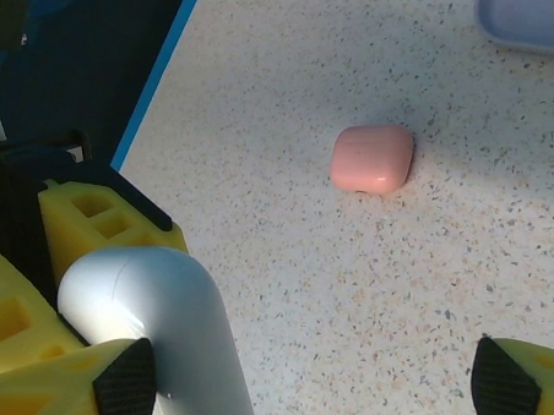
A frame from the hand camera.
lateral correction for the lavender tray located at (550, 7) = Right.
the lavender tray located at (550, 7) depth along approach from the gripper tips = 21 cm.
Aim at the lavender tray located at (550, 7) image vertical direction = Up.
